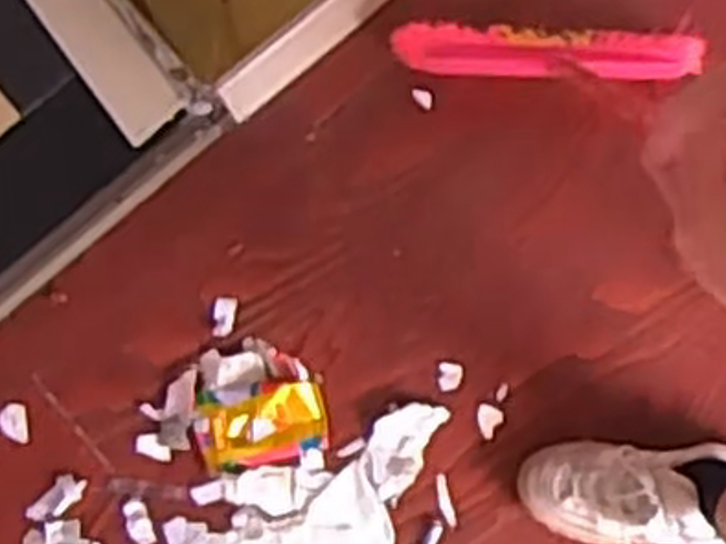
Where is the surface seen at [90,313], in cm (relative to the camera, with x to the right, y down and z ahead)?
(-29.3, 4.5, 134.2)

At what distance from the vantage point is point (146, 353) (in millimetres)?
1341

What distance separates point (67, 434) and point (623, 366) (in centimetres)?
59.9

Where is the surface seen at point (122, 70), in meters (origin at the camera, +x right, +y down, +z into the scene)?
(-0.270, -0.226, 1.401)

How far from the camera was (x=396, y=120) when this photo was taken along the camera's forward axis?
139.1 centimetres

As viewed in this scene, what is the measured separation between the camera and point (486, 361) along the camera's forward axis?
1.34m

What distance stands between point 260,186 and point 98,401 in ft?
0.96

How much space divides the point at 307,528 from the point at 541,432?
0.27 metres

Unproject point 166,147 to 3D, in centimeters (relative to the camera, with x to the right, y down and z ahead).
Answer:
(-22.0, -13.9, 139.2)

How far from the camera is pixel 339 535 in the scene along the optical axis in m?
1.30

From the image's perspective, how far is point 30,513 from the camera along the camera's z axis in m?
1.31

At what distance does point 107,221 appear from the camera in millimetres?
1376

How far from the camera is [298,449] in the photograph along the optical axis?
51.57 inches

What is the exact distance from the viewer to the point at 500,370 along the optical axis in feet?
4.40

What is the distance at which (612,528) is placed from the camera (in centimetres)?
125.1

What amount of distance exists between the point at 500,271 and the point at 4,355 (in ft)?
1.79

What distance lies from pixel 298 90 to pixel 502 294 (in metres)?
0.32

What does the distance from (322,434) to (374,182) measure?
0.28 m
